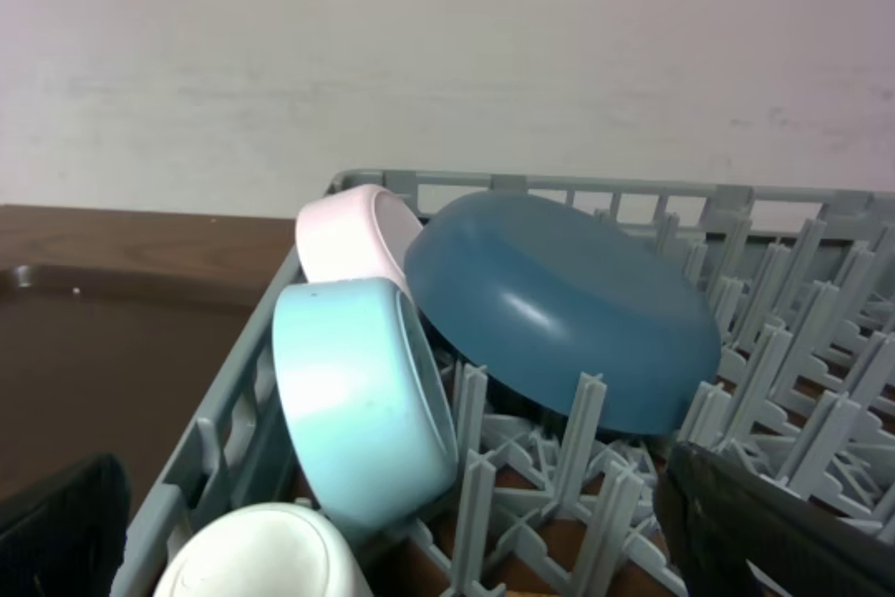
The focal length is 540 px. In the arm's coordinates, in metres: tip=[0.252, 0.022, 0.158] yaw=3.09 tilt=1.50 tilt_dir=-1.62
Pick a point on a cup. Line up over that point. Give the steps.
Cup: pixel (266, 556)
Spot straight below the gripper: below the image
Error right in the image ≈ -0.036 m
Error up in the image ≈ 0.035 m
Image right, in the arm's axes = (cos(yaw), sin(yaw)) = (cos(3.09), sin(3.09)) = (-0.999, 0.052)
Image up, in the arm's axes = (-sin(yaw), cos(yaw)) = (-0.052, -0.999)
Move = error right × image right + error up × image up = -0.036 × (-0.999, 0.052) + 0.035 × (-0.052, -0.999) = (0.034, -0.037) m
New position = tip + move = (0.252, 0.022) + (0.034, -0.037) = (0.286, -0.015) m
Distance to move = √(0.034² + (-0.037)²) = 0.050 m
Lined up already (within 0.02 m)? 0.050 ≥ 0.02, so no
